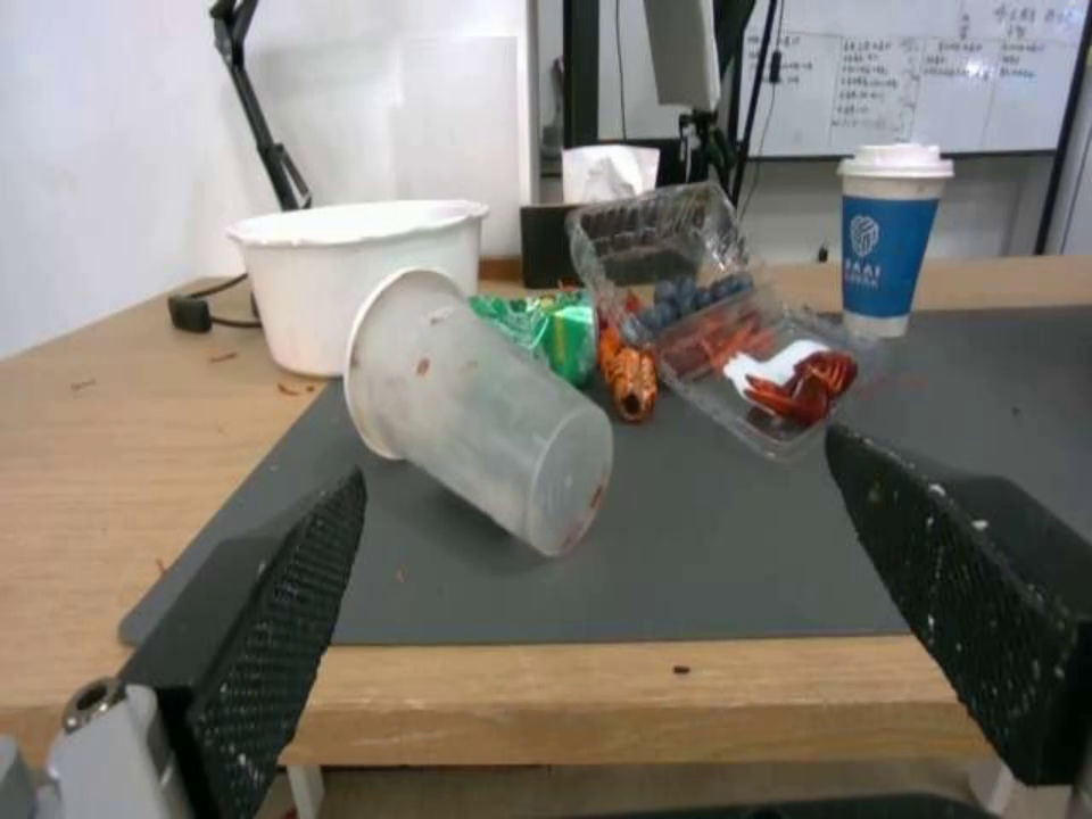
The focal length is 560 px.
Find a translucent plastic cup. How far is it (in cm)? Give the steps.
Pixel: (445, 396)
Edge pixels: (356, 317), (592, 520)
Size in the image = √((592 − 356)² + (520 − 317)²) = 311 px
True size ≈ 15.2 cm
Distance from the camera = focal length × true size / size in the image = 560 × 15.2 / 311 = 27.4 cm
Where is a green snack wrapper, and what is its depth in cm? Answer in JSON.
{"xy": [555, 325], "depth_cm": 40.7}
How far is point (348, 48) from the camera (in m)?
0.738
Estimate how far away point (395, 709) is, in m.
0.200
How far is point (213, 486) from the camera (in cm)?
33.3
